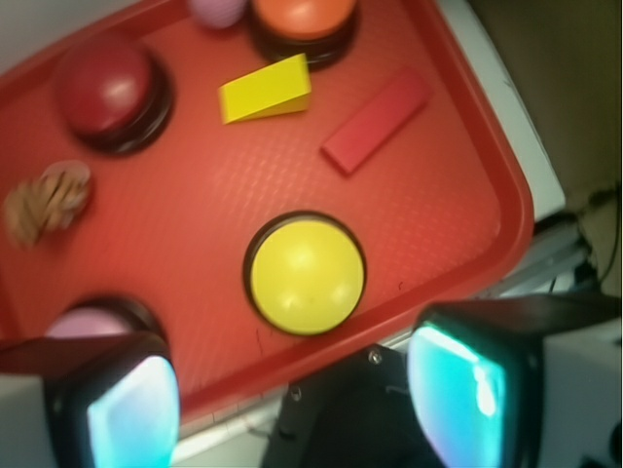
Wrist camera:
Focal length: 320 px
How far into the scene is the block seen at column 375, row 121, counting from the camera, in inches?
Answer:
9.4 in
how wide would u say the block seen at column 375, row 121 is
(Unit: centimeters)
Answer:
2.9 cm
